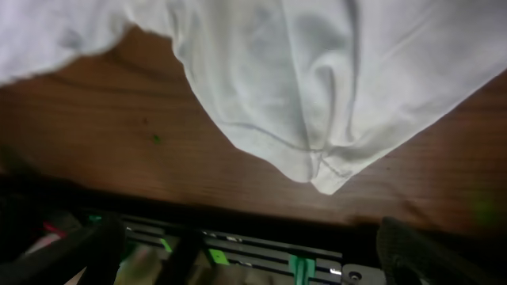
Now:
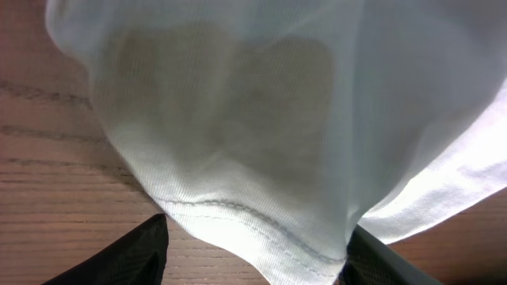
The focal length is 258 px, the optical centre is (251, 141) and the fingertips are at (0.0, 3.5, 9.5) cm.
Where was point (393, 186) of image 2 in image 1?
[333, 115]
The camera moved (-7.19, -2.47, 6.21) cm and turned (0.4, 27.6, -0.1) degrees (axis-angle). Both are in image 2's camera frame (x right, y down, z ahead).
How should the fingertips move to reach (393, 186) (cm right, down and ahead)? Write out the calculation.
Same point in image 1: (333, 115)
Lens distortion: small
With the camera's turn undone = (333, 115) rotated by (-0.4, -27.6, 0.1) degrees = (206, 118)
Shift in x = 206 - 393 = -187 px
Pixels from centre = 206 - 251 = -45 px
Depth = (focal length × move right - pixels from centre × move ahead) / shift = (258 × (-7.19) - (-45) × 6.21) / (-187) = (-1855.02 - (-279.45)) / (-187) = -1575.57 / (-187) = 8.4 cm
Right of the camera = (x - centre x) × depth / focal length = (393 - 251) × 8.4 / 258 = 4.6 cm
Down from the camera = (y - centre y) × depth / focal length = (186 - 141) × 8.4 / 258 = 1.5 cm
Offset = (right, down, depth) - fingertips = (4.6, 1.5, 8.4) - (0.0, 3.5, 9.5) = (4.6, -2.0, -1.1) cm
Between the fingers? no
